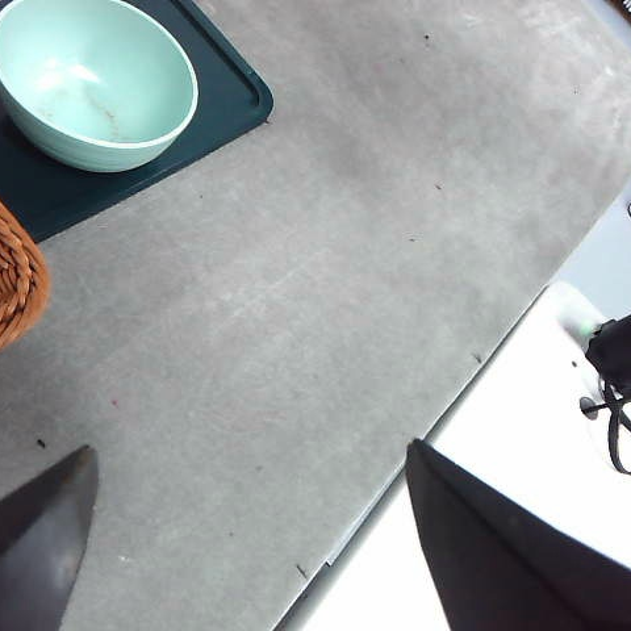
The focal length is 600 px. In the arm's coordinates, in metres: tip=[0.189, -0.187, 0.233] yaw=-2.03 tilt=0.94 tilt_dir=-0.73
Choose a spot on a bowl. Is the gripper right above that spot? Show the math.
Bowl: pixel (96, 84)
Where the gripper would land: (110, 584)
Error right in the picture ≈ -0.050 m
Error up in the picture ≈ 0.312 m
Picture right, in the arm's axes = (cos(yaw), sin(yaw)) = (cos(-2.03), sin(-2.03)) = (-0.443, -0.896)
Picture up, in the arm's axes = (-sin(yaw), cos(yaw)) = (0.896, -0.443)
Move = error right * picture right + error up * picture up = -0.050 * (-0.443, -0.896) + 0.312 * (0.896, -0.443) = (0.302, -0.093) m
Goal = tip + move = (0.189, -0.187) + (0.302, -0.093) = (0.491, -0.280) m
Length of the move = sqrt(0.302^2 + (-0.093)^2) = 0.316 m
Lined up (within 0.02 m)? 0.316 >= 0.02, so no
